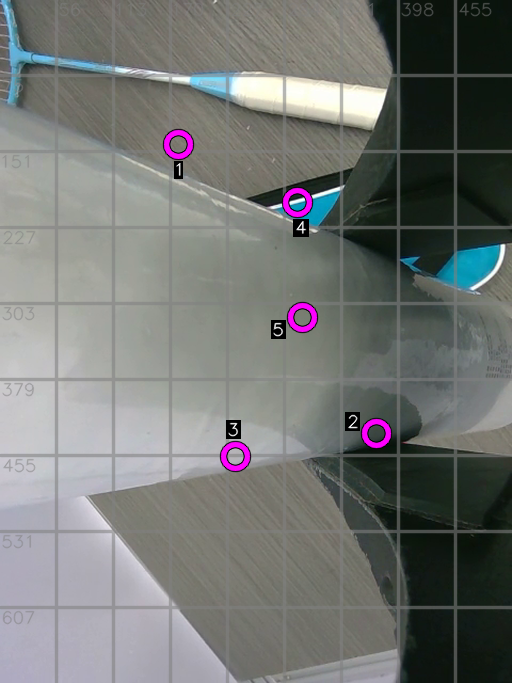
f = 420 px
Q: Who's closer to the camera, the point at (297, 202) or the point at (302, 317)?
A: point at (302, 317)
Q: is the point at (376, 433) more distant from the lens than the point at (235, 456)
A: Yes.
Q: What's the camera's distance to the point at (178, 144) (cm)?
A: 37.6
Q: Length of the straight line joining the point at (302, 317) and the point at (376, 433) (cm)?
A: 4.7
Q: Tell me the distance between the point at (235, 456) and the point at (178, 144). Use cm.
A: 36.3
